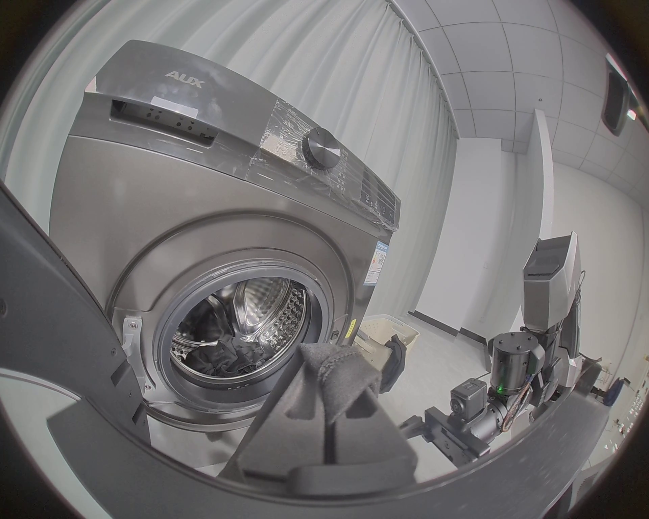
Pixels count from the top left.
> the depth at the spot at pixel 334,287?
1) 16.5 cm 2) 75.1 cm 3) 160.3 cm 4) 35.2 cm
4
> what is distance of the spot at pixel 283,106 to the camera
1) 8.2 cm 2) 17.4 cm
2
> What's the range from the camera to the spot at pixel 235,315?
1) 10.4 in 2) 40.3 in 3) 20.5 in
3
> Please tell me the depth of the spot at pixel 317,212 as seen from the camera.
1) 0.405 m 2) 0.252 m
2
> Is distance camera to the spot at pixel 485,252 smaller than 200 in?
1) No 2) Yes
2
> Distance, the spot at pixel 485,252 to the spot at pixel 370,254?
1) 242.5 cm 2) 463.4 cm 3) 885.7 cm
1
